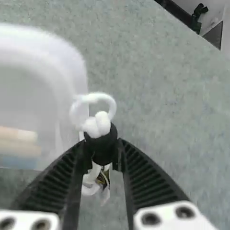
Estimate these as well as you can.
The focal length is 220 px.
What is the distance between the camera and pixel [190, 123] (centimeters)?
35.0 centimeters

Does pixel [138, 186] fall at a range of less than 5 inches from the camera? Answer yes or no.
yes

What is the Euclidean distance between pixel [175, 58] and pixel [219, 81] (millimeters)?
105 millimeters

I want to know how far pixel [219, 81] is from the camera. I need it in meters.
0.417 meters

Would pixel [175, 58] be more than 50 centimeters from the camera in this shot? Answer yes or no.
no

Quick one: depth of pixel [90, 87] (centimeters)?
28.9 centimeters

